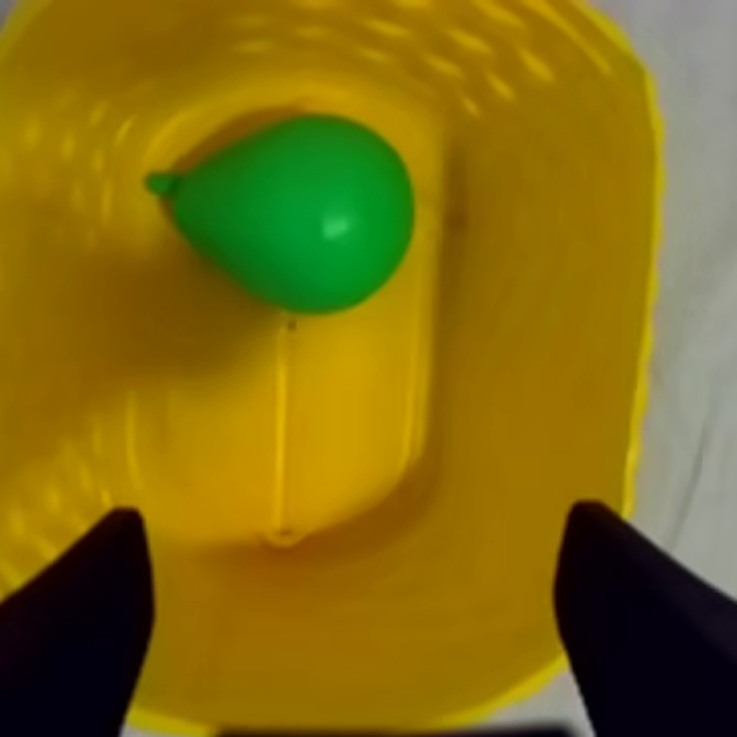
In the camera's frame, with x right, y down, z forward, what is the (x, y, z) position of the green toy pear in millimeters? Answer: (-12, -52, 228)
